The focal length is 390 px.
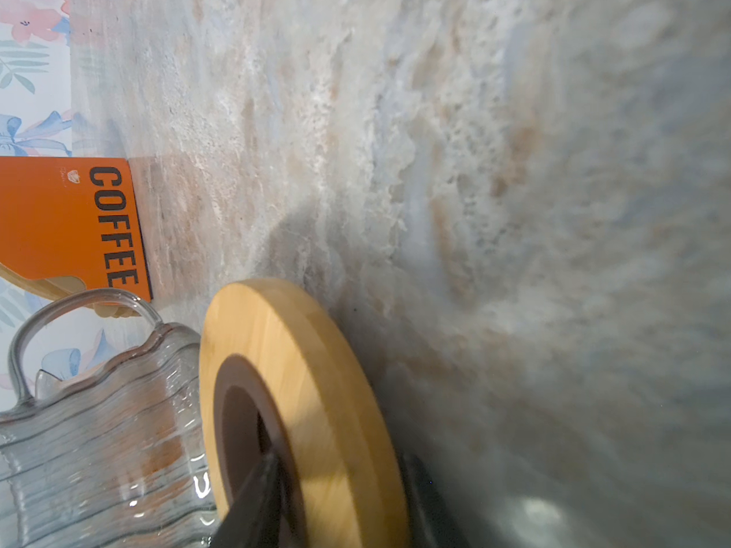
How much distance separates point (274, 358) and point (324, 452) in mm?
24

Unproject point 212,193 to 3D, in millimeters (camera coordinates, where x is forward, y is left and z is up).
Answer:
(173, 71, 35)

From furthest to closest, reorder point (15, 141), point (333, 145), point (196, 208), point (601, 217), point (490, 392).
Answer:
point (15, 141) > point (196, 208) > point (333, 145) > point (490, 392) > point (601, 217)

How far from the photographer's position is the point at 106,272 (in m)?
0.28

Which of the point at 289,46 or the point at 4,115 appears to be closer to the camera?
the point at 289,46

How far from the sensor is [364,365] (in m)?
0.11

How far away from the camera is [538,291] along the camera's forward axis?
6.8 centimetres

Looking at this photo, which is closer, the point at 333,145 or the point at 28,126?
the point at 333,145

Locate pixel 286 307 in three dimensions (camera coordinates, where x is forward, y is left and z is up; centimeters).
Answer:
(9.0, 1.9, -0.7)

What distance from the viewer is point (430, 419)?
0.304 feet

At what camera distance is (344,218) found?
103 millimetres

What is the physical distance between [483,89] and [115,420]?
0.17 m

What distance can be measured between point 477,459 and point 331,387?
34 mm

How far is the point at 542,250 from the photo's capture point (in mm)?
66

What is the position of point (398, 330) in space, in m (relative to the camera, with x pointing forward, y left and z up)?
(0.095, -0.007, -0.013)

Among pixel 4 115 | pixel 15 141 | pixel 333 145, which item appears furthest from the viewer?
pixel 15 141

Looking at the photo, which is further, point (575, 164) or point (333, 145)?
point (333, 145)

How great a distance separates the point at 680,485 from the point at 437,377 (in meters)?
0.04

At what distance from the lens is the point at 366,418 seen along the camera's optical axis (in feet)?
0.26

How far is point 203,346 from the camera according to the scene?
13.0 cm

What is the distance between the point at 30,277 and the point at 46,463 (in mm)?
160

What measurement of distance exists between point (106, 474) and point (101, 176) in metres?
0.22

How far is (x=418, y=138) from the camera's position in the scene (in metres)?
0.08
